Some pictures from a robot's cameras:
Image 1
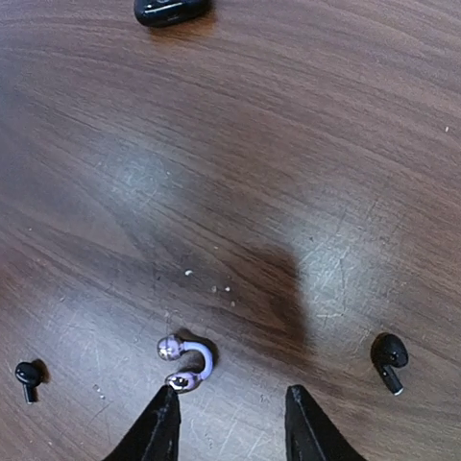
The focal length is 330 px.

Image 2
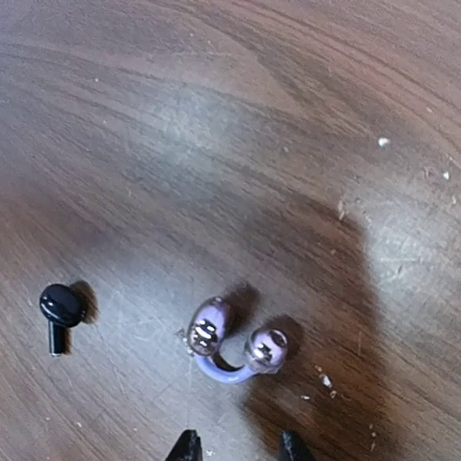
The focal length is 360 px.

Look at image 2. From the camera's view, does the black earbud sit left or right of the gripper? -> left
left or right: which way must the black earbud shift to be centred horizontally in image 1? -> left
